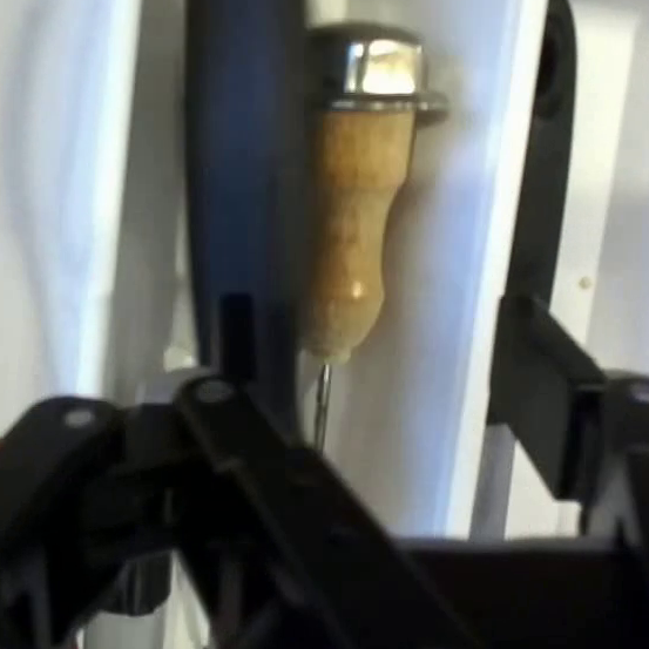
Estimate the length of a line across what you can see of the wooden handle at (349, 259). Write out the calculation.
Real span ~ 6.1 cm
Endpoints: (337, 362), (368, 113)
Span in the image = sqrt((368 - 337)**2 + (362 - 113)**2) = 251 px
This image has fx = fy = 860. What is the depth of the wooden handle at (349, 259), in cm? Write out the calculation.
Depth = focal length * real span / span in the image = 860 * 6.1 / 251 = 20.9 cm
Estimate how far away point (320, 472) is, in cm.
9.9
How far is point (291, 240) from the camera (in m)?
0.179
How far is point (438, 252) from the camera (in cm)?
20.7
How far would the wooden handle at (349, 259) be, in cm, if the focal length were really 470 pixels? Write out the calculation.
Depth = focal length * real span / span in the image = 470 * 6.1 / 251 = 11.4 cm
